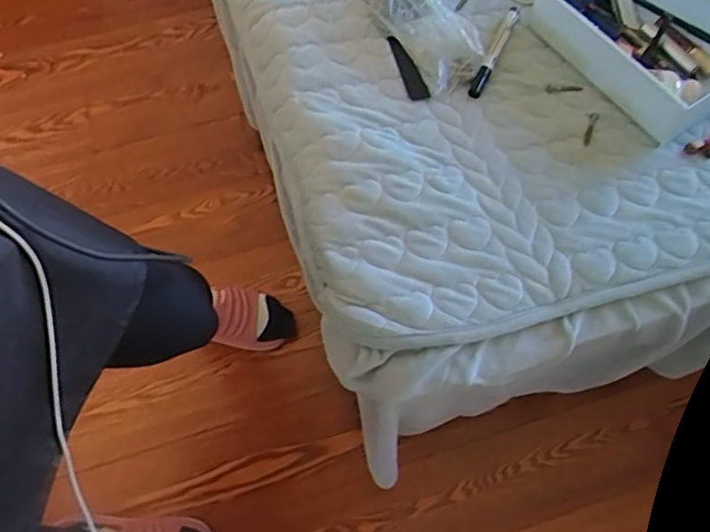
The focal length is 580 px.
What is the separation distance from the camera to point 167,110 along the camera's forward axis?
1172 mm

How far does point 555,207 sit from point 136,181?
824mm

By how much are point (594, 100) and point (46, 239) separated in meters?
0.554

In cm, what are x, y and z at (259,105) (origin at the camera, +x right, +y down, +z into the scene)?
(-11.4, -19.2, 69.4)

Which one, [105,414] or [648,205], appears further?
[105,414]

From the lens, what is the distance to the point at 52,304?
0.400 meters

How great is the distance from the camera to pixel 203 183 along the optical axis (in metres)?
1.111

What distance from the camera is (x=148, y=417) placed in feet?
3.165

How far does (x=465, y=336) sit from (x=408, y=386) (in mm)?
68

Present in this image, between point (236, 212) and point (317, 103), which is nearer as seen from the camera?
point (317, 103)

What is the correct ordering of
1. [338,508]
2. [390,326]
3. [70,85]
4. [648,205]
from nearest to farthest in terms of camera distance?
[390,326]
[648,205]
[338,508]
[70,85]

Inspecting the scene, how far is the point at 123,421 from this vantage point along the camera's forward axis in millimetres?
960

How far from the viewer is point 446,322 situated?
0.516m

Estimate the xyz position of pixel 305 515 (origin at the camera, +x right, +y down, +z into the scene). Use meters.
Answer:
(-0.077, 0.389, 0.903)

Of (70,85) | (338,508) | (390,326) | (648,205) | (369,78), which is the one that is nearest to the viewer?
(390,326)

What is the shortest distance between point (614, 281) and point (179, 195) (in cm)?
82.0

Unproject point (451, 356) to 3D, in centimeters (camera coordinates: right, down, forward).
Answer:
(8.8, 8.2, 51.9)

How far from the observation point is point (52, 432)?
1.377 ft

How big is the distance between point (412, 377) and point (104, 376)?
0.687m

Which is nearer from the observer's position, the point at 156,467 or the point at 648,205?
the point at 648,205

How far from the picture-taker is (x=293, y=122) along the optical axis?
0.634 meters

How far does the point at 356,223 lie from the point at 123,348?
24.8 centimetres

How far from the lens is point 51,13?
1262mm
